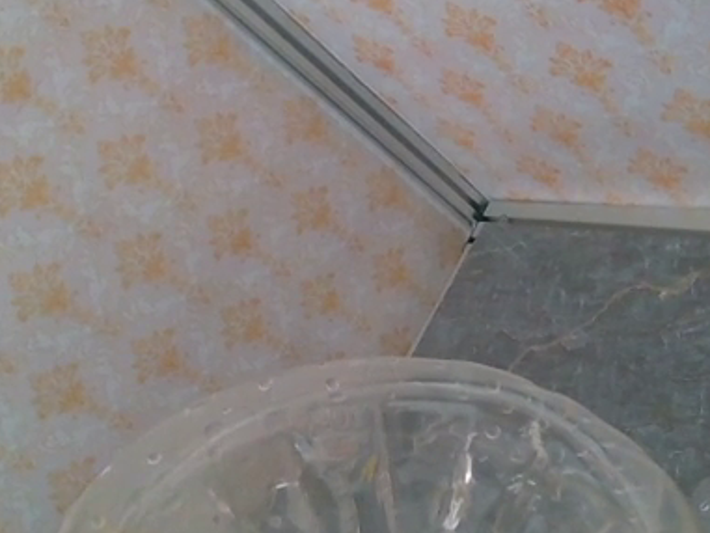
The z-distance from the camera to the table at (645, 356) is 0.561 m.
Of the surface at (312, 90) and the surface at (336, 438), the more remote from the camera is the surface at (312, 90).
Going straight from the surface at (653, 168) to the table at (645, 356) covers 0.166 m.
Measured from the camera, the surface at (321, 464) is 0.092 m away.
The direct distance between the surface at (364, 73) and the surface at (336, 438) works out to 0.701 m.
distance from the surface at (321, 464) to the surface at (269, 153) is roughly 0.688 m
The camera is separated from the surface at (364, 73) by 0.758 m.
